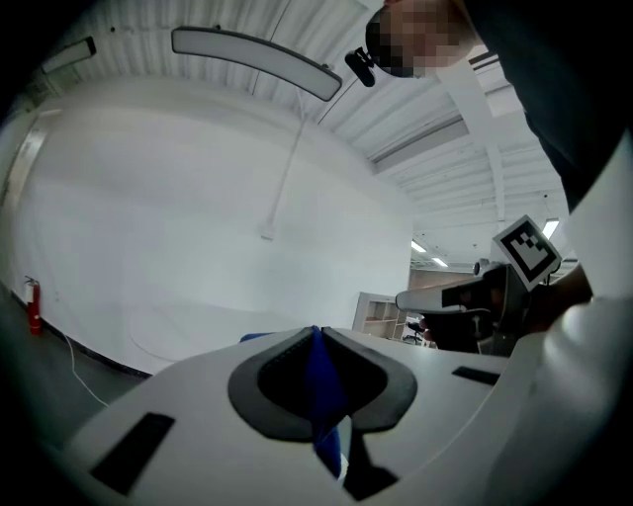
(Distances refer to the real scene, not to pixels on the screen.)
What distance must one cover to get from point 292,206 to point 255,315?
34.19 inches

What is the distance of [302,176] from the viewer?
1.175 meters

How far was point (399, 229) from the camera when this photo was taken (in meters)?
1.836

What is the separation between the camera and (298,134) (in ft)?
3.793

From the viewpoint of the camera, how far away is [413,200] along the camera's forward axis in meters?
2.098

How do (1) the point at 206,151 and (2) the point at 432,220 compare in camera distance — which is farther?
(2) the point at 432,220

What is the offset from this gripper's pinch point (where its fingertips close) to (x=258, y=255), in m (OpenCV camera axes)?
(-0.403, -0.050, 0.900)

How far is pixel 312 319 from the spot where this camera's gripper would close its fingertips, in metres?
1.196

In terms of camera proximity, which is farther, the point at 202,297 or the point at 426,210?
the point at 426,210

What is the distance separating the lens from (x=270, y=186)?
3.440 feet

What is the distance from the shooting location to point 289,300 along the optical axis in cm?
111.2

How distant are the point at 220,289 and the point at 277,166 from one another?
3.303 feet

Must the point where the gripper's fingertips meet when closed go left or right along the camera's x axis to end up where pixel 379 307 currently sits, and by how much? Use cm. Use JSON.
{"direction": "right", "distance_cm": 70.0}

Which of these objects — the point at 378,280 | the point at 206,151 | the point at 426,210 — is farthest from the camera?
the point at 426,210

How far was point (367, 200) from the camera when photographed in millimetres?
1543

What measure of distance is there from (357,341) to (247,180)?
3.883 ft

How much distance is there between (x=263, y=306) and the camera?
101.7 centimetres

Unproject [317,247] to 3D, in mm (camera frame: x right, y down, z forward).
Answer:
(24, -62, 1237)

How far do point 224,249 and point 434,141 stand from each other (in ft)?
6.611

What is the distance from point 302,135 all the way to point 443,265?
5923 millimetres

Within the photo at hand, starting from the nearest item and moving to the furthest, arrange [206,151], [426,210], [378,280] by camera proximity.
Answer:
1. [206,151]
2. [378,280]
3. [426,210]

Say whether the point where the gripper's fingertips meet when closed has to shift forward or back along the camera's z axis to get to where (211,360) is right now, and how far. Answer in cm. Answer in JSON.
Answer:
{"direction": "back", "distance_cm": 5.2}

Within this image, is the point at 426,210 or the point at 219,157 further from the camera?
the point at 426,210

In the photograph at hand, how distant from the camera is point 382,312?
1487 mm

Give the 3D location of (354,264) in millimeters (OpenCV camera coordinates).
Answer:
(386, 92, 1430)

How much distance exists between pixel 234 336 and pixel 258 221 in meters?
0.836

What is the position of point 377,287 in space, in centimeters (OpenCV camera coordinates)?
(70.3, 36.4, 159.8)
